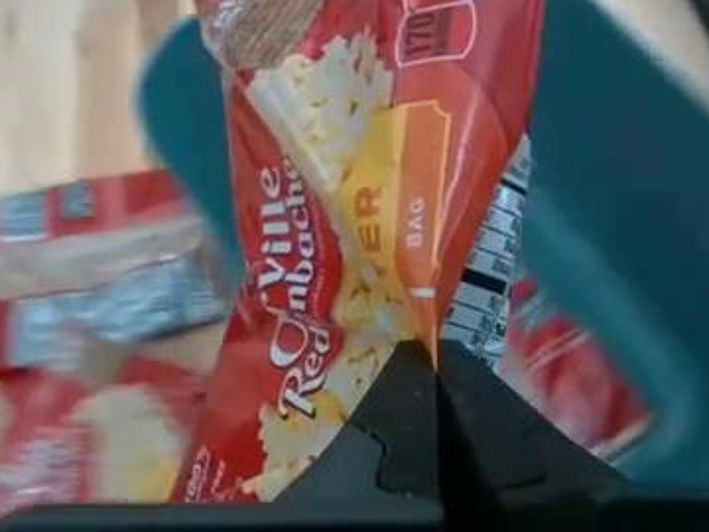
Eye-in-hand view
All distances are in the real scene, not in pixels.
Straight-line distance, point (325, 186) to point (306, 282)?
0.019 m
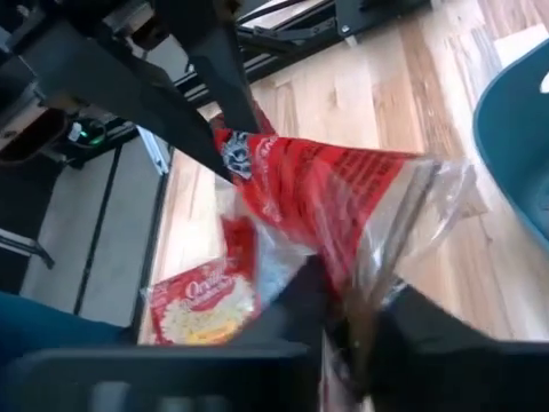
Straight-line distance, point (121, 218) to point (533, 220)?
2.099 m
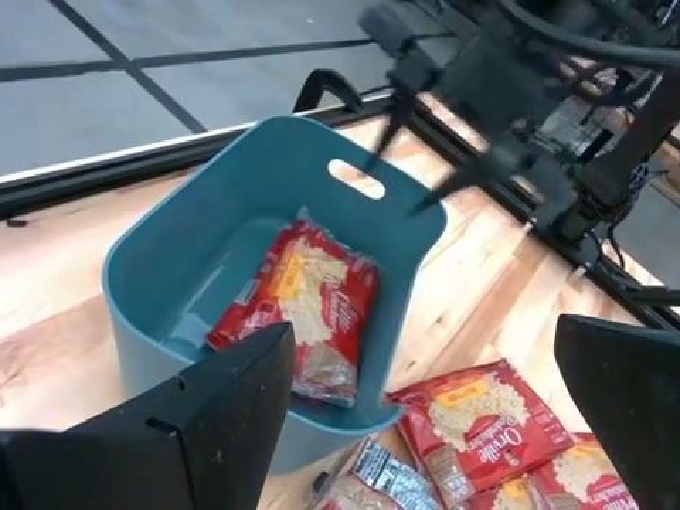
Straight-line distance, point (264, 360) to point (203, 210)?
0.305 m
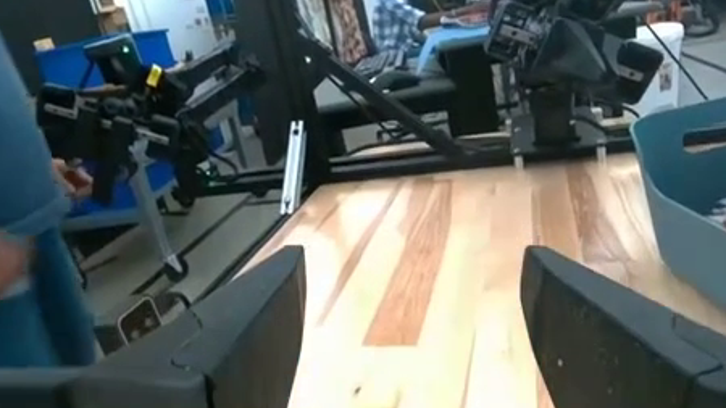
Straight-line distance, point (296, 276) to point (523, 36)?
0.509 m
